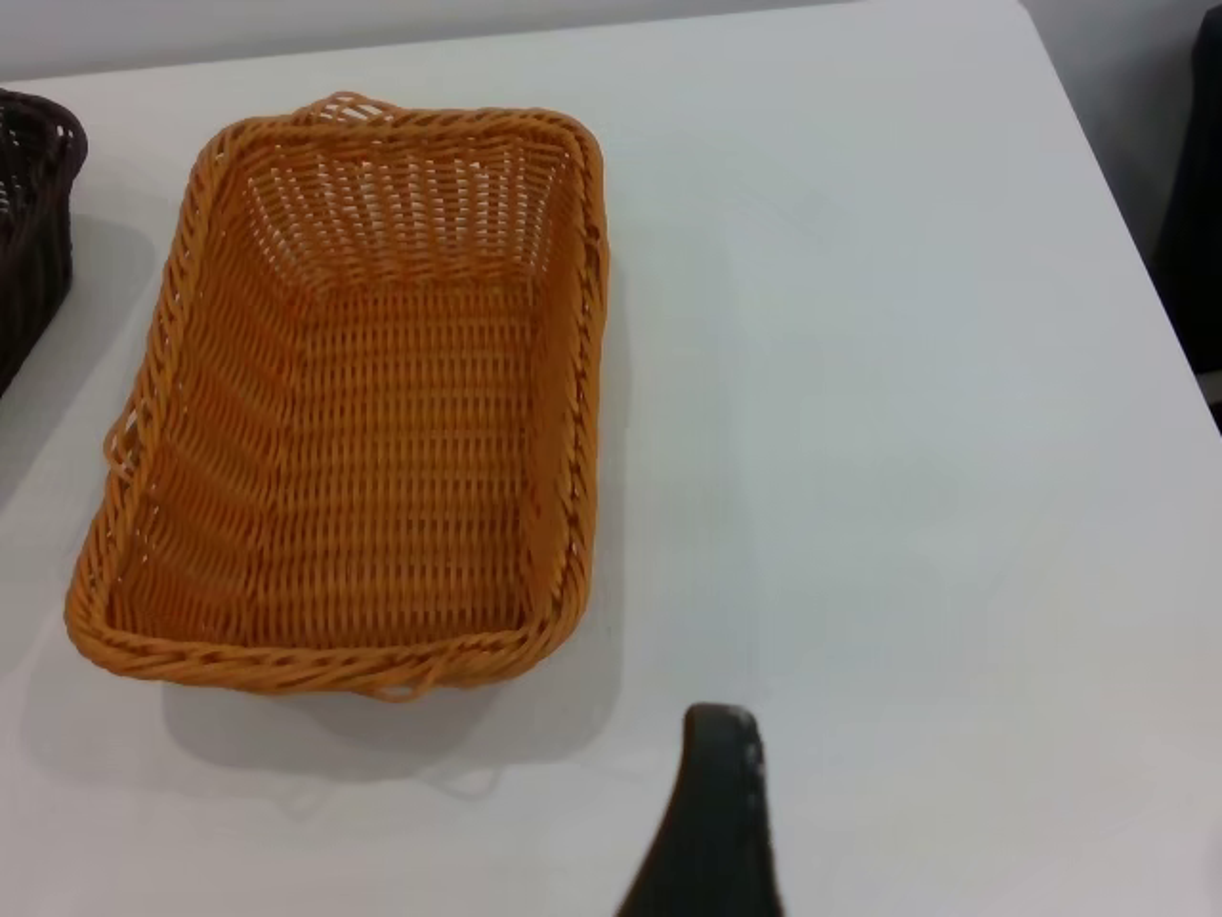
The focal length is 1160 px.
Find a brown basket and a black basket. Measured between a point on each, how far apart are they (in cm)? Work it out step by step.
Brown basket: pixel (352, 402), depth ≈ 57.7 cm
Black basket: pixel (35, 209), depth ≈ 57.4 cm
Difference across the image ≈ 18.0 cm
Depth difference = 57.7 - 57.4 = 0.3 cm
Distance = √(difference across the image² + depth difference²) = √(18.0² + 0.3²) = 18.0 cm
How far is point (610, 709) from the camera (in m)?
0.485
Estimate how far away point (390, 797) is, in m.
0.470
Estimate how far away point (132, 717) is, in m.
0.496
